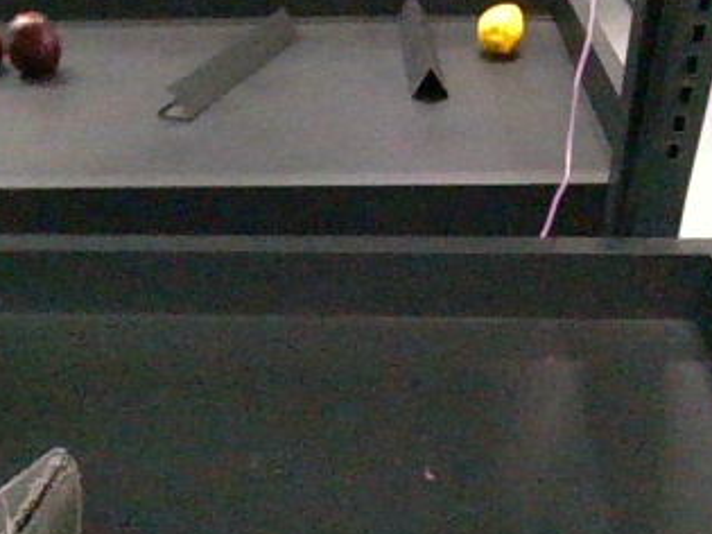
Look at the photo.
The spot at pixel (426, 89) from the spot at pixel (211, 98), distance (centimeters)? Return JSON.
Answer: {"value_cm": 29.5}
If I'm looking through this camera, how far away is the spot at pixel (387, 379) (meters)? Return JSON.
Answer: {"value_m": 0.744}
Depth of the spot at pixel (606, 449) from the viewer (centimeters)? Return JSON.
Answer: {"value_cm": 67.0}
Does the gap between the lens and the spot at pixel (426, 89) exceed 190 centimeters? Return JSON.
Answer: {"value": false}
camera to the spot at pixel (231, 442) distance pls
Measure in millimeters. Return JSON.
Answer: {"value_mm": 686}
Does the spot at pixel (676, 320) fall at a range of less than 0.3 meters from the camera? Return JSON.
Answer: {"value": false}
